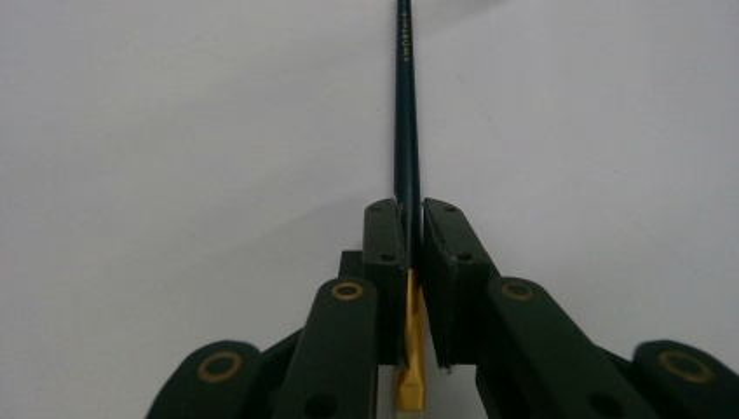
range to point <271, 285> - 0.110 metres
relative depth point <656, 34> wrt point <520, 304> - 0.078 metres
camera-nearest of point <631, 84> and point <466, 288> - point <466, 288>
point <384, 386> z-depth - 0.085 metres
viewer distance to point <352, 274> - 0.084 metres
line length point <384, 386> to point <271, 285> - 0.044 metres
